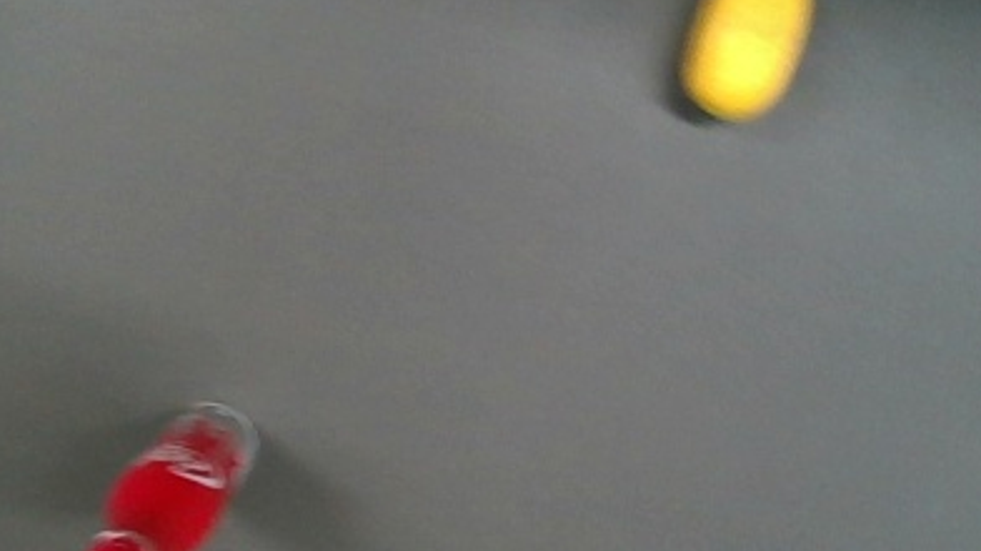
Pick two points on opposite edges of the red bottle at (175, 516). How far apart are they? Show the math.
Physical span ≈ 5.1 cm
Edge pixels: (126, 473), (204, 541)
Apparent span = √((204 − 126)² + (541 − 473)²) = 103 px
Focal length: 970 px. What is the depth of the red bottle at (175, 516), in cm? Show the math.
Distance from the camera = focal length × physical span ÷ apparent span = 970 × 5.1 ÷ 103 = 48.0 cm
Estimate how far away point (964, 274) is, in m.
0.56
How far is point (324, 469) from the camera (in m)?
0.59
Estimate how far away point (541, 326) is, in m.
0.57
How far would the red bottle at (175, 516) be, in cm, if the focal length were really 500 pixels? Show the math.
Distance from the camera = focal length × physical span ÷ apparent span = 500 × 5.1 ÷ 103 = 24.8 cm
